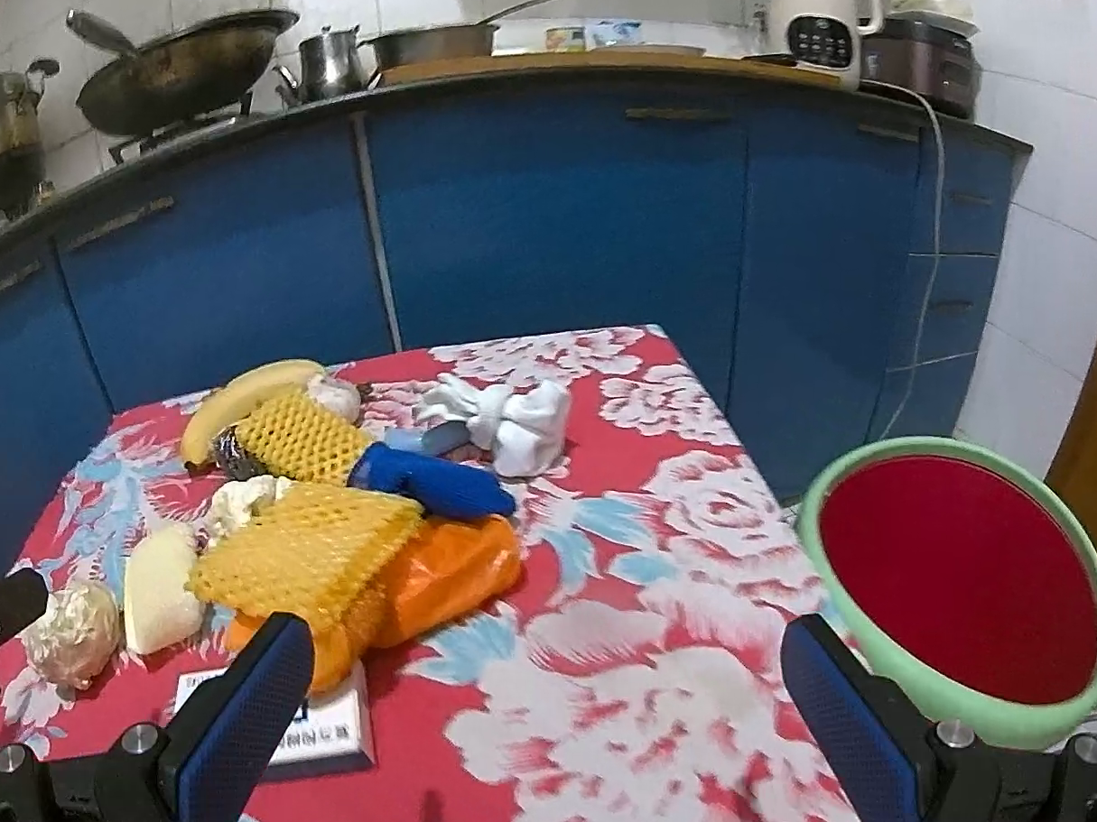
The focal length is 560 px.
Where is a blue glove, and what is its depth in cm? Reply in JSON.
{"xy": [440, 483], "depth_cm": 26.0}
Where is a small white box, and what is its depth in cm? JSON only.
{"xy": [321, 727], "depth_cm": 18.1}
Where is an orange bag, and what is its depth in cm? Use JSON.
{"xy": [447, 582], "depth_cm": 23.5}
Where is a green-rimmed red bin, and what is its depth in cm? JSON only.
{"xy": [962, 582], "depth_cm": 36.3}
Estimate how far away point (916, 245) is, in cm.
77.7
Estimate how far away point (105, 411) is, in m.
0.52
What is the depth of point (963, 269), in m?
0.85
